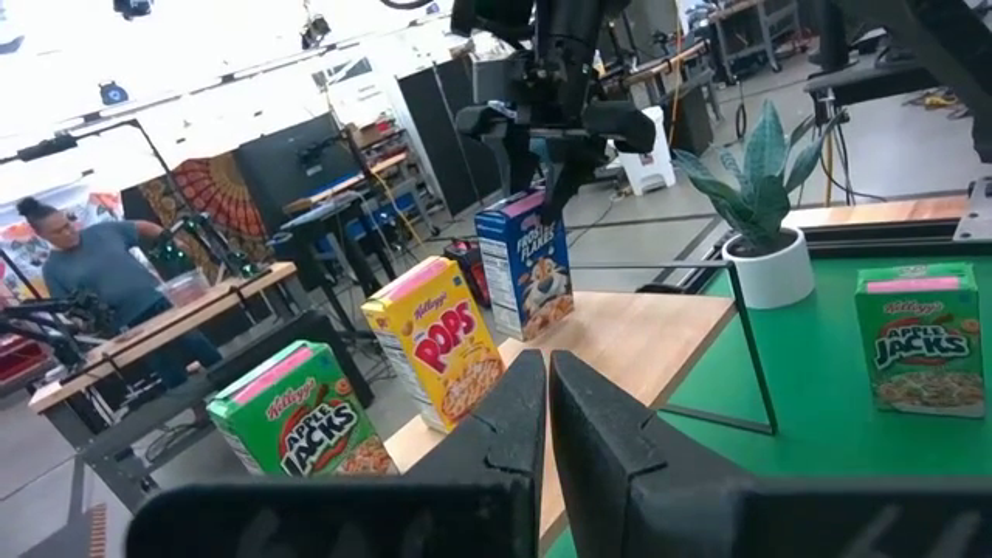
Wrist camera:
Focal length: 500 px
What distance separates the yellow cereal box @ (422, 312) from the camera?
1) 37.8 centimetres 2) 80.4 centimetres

1

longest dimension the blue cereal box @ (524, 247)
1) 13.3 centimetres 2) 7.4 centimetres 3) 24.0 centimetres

1

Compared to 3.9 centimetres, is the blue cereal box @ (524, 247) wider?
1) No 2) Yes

2

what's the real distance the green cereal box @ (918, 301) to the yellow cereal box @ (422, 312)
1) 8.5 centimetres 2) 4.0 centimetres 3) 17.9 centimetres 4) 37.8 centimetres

4

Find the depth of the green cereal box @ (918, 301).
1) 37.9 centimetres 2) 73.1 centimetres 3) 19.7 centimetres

1

